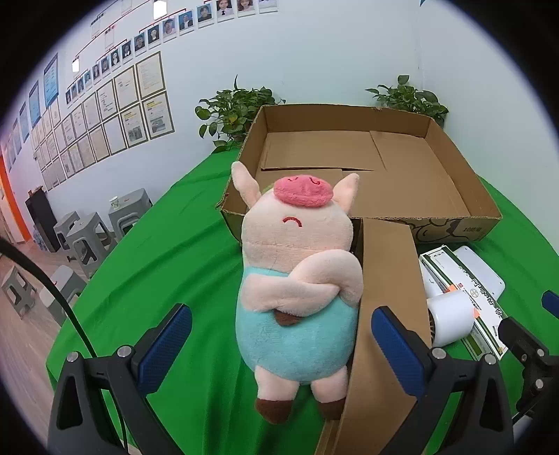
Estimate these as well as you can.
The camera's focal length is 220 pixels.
The surface at (401,97) is how far from the camera (centimeters)? Return JSON.

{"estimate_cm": 91.8}

Estimate depth: the surface at (187,166). Answer in centimeters. Return JSON.

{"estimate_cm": 152.9}

how far apart the surface at (308,122) and the surface at (396,263)
Answer in centimeters. Return JSON.

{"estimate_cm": 40.5}

